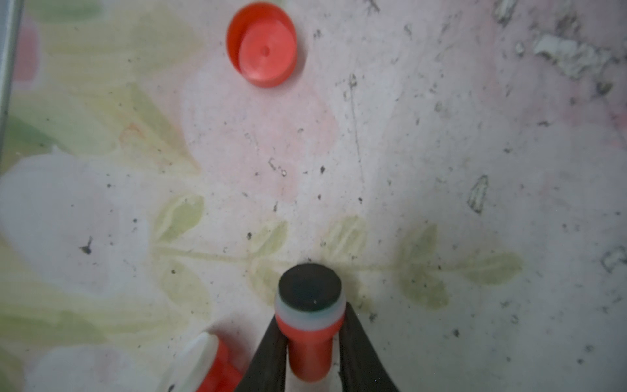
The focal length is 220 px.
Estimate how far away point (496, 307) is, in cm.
9.5
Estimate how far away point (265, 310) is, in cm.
9.8
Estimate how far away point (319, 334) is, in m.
0.072
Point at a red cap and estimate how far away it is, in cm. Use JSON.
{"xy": [262, 31], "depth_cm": 8.6}
